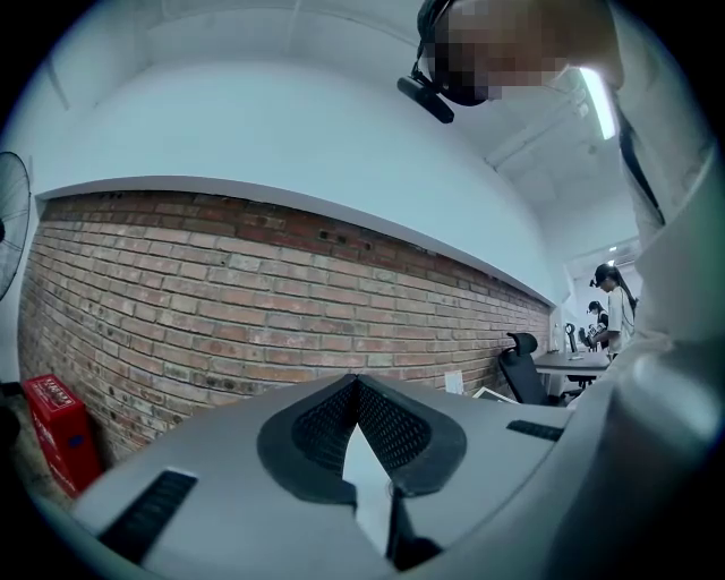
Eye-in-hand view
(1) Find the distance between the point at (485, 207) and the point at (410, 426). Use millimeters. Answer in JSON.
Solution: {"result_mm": 1567}
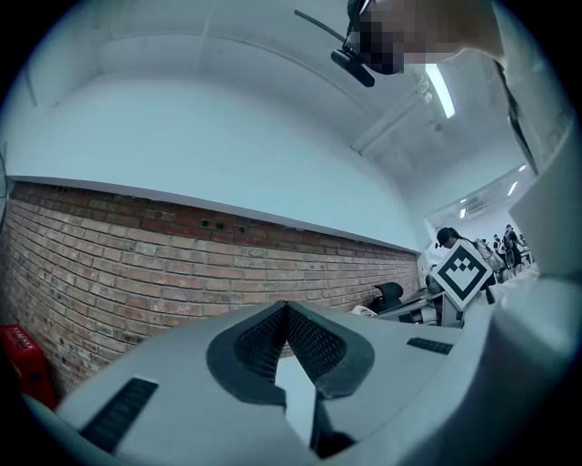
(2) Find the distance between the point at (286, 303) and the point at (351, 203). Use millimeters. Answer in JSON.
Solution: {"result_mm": 1244}
